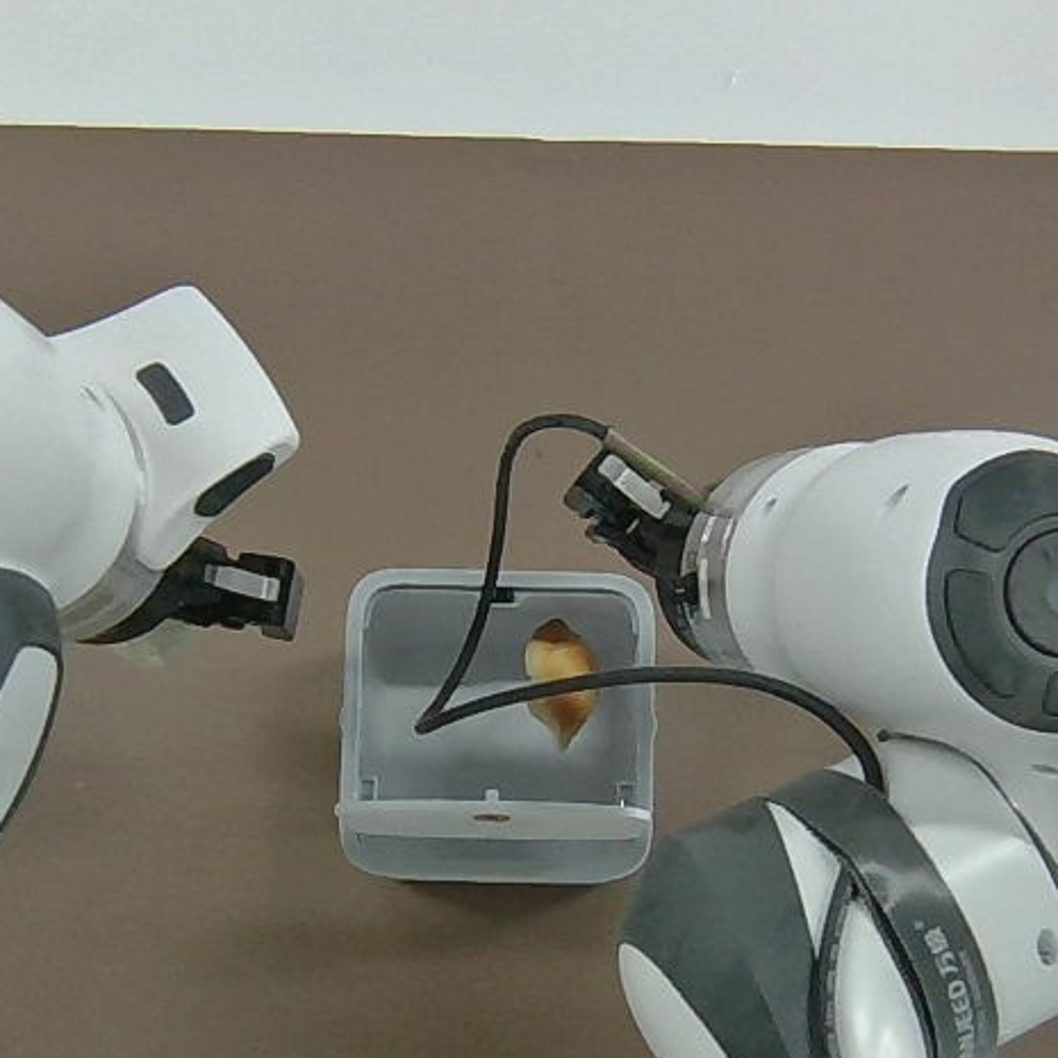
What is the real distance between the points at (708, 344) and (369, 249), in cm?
20.9
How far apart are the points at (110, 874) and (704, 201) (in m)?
0.523
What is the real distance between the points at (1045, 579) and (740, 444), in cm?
52.4
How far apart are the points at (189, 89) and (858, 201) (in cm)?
40.6
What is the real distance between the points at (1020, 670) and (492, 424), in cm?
56.0
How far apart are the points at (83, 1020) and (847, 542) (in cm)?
58.5
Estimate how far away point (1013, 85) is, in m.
0.941
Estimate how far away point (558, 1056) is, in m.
0.858
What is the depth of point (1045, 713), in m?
0.394
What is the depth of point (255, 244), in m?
0.924
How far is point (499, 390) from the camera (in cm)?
91.3
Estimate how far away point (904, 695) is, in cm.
41.4
